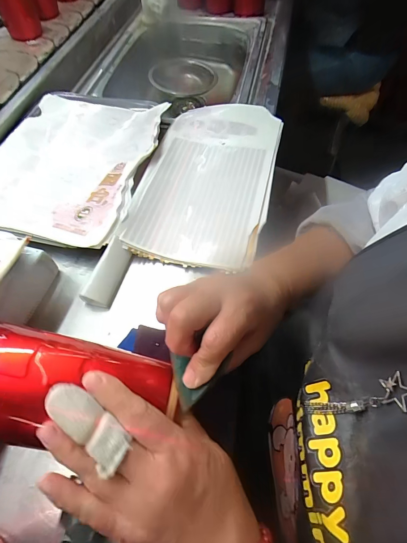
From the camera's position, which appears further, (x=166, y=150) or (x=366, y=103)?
(x=366, y=103)

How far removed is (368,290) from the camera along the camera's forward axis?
0.21 meters

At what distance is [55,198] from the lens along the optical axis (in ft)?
1.55

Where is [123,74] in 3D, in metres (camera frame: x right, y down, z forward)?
(-0.188, -0.463, 0.706)

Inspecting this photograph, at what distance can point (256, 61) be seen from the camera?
64.0 centimetres

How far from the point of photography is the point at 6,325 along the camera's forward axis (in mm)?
246

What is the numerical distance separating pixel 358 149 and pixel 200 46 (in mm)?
874

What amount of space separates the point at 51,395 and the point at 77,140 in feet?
1.62

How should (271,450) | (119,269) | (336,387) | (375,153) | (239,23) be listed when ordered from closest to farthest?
1. (336,387)
2. (271,450)
3. (119,269)
4. (239,23)
5. (375,153)

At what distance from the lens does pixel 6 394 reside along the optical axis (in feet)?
0.71

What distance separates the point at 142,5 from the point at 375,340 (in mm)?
996

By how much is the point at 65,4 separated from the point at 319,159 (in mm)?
1042

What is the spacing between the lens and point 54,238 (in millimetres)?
407

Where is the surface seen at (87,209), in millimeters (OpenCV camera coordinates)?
(-168, -91, 435)

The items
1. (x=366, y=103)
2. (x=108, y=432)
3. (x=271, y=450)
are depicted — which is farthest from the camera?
(x=366, y=103)

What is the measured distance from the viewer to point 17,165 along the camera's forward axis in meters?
0.51

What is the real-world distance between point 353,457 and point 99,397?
0.17 m

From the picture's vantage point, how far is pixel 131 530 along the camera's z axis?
0.18m

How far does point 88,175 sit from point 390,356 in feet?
1.58

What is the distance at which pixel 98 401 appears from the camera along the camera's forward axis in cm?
20.1

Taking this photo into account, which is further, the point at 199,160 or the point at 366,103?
the point at 366,103

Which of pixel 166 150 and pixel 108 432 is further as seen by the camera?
pixel 166 150

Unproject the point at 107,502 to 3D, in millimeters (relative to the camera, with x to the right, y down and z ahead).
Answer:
(-60, 143, 186)
